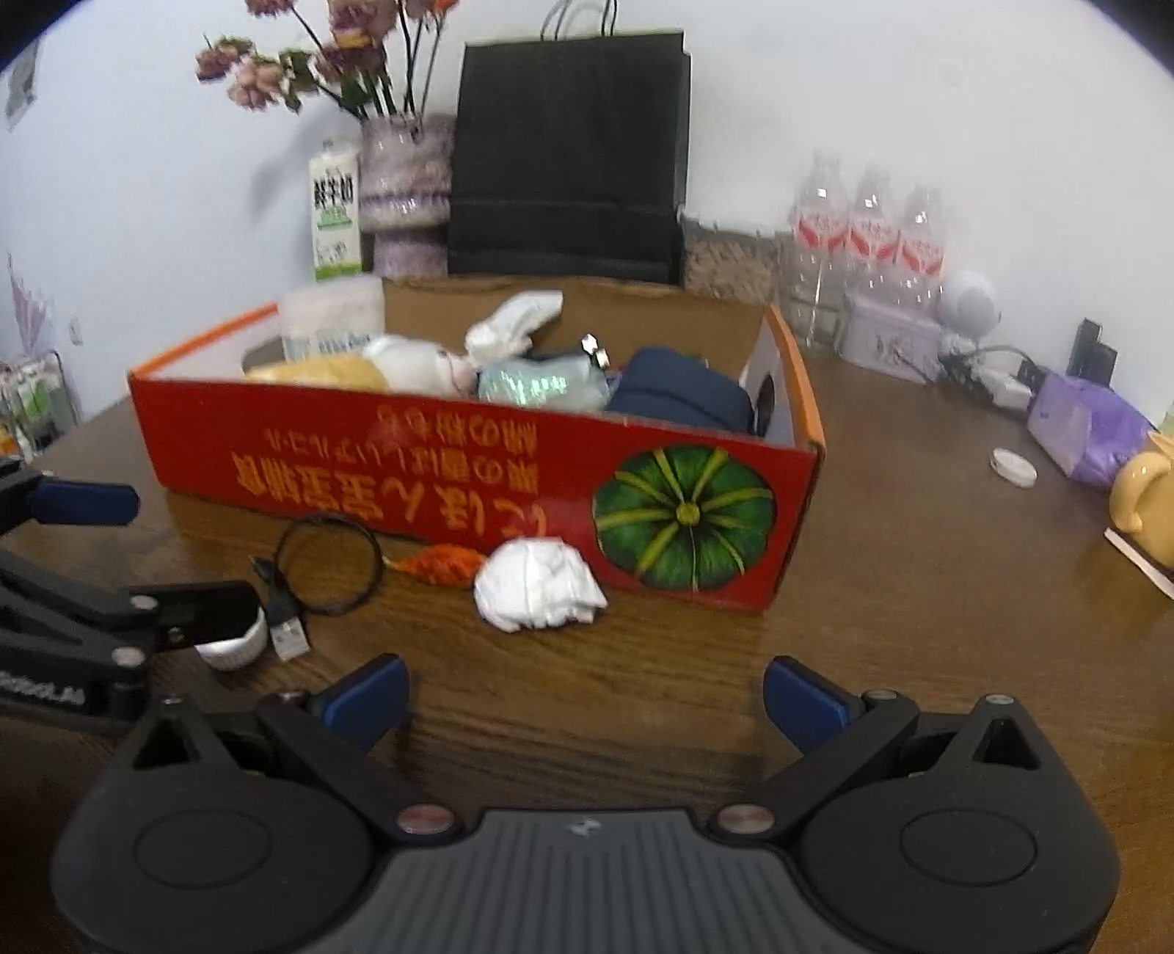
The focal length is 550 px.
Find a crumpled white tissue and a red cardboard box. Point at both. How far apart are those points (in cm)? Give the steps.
Crumpled white tissue: at (539, 583), depth ≈ 17.6 cm
Red cardboard box: at (440, 470), depth ≈ 18.5 cm
Difference across the image ≈ 5.2 cm
Depth difference = 18.5 - 17.6 = 0.9 cm
Distance = √(difference across the image² + depth difference²) = √(5.2² + 0.9²) = 5.3 cm
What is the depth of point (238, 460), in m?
0.211
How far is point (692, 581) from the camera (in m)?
0.189
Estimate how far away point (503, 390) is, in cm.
22.1
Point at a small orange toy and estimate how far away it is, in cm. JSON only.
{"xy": [440, 564], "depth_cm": 19.6}
